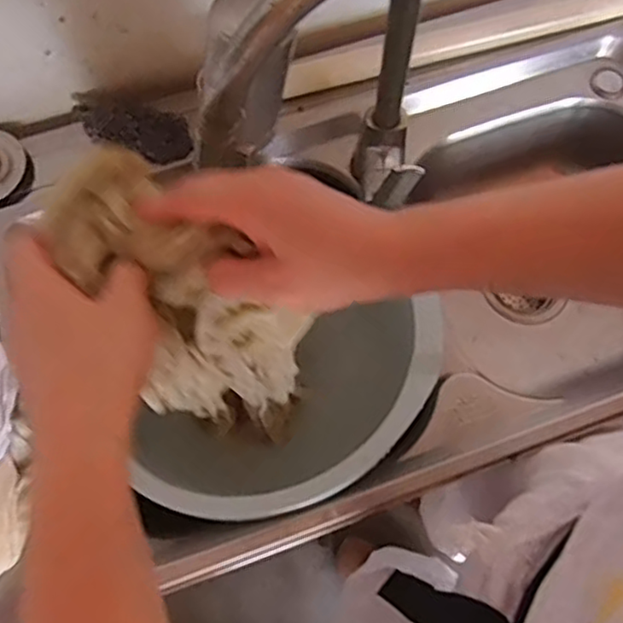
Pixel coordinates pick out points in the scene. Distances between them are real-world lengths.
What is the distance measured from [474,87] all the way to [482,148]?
6.9 cm

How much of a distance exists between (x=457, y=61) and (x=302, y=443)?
18.20 inches

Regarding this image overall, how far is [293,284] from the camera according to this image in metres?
0.34

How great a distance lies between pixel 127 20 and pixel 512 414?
20.42 inches

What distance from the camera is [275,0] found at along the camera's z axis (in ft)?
1.20

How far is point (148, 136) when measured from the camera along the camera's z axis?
2.276 ft

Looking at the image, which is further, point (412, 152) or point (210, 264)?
point (412, 152)

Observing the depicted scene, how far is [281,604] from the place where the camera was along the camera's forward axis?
1293 mm

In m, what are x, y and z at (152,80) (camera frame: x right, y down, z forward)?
(-0.170, -0.247, 0.713)

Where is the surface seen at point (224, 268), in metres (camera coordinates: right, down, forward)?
(-0.046, -0.023, 0.355)

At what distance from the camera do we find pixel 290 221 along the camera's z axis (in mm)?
334

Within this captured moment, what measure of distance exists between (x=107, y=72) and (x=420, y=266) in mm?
485

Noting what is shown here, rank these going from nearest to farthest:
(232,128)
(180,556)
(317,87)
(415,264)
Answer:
(415,264) → (232,128) → (180,556) → (317,87)

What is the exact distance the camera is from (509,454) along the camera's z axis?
62.6 cm

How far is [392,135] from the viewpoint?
0.64 meters

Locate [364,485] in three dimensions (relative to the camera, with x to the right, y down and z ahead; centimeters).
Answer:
(4.9, 15.7, 62.5)

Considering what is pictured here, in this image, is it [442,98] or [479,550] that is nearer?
[479,550]

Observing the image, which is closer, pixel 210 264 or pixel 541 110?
pixel 210 264

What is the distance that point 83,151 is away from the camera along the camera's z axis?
74.0 cm

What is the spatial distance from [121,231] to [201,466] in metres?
0.44

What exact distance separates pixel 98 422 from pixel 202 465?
46.1 centimetres

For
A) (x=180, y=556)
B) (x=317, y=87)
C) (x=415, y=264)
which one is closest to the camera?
(x=415, y=264)

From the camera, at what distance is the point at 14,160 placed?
0.70m
